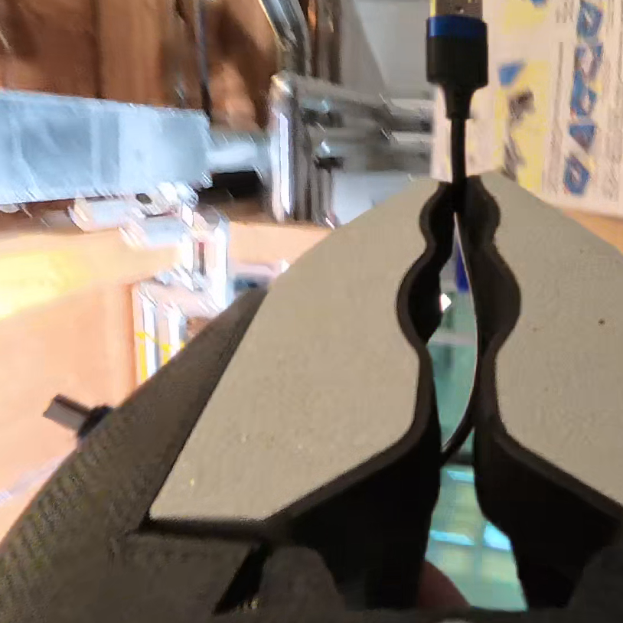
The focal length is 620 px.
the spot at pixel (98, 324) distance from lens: 147 inches
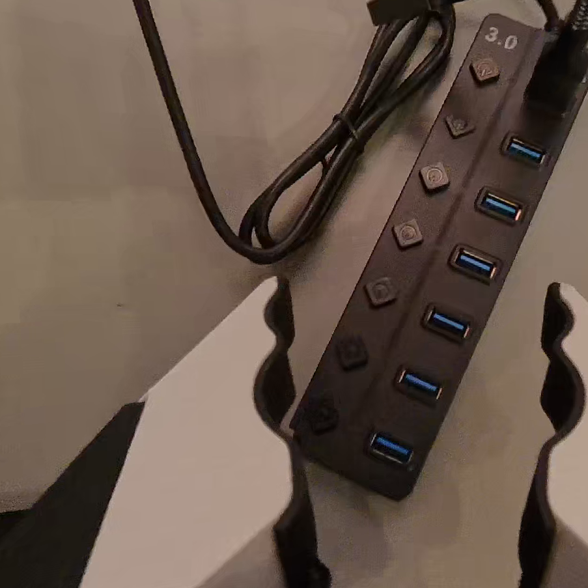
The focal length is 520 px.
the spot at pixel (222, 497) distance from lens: 3 inches
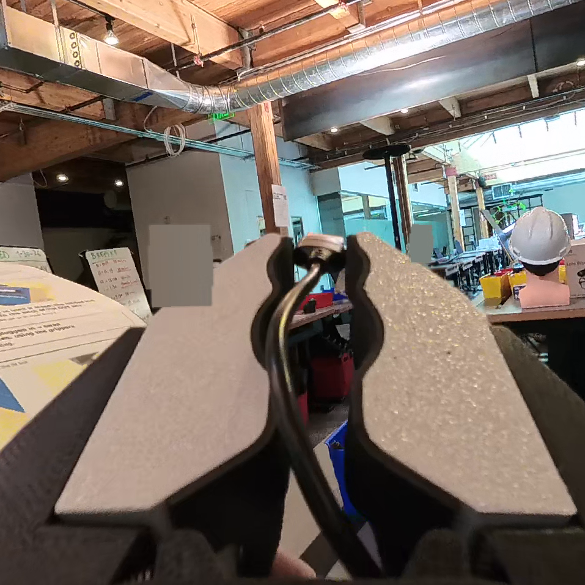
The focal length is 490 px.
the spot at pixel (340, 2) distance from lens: 137 inches
